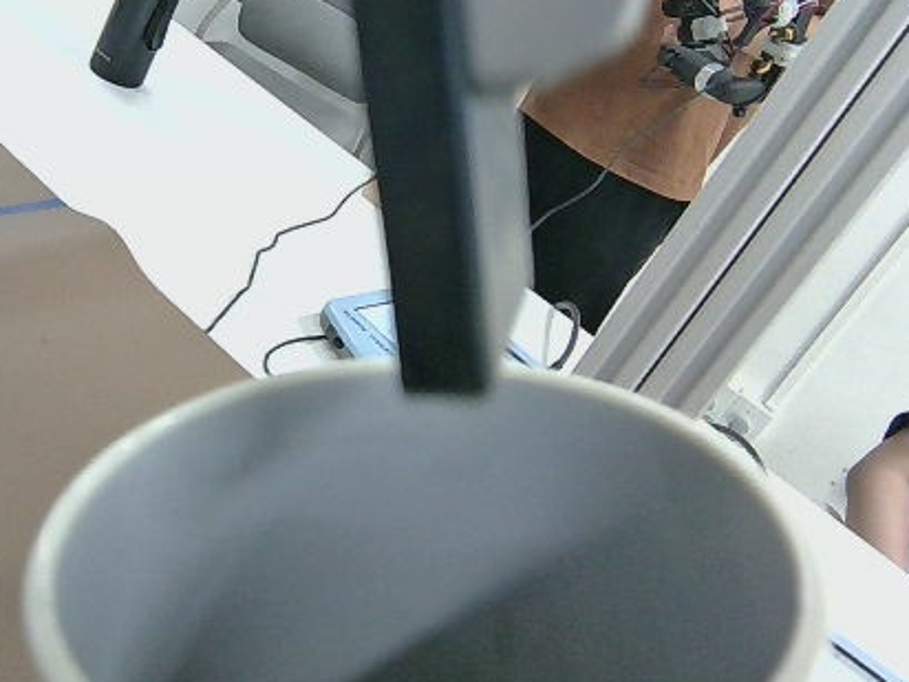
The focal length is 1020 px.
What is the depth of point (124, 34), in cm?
121.8
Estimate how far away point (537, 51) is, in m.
0.135
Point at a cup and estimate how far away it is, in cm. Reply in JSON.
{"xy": [312, 550], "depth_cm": 15.3}
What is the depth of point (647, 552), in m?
0.138
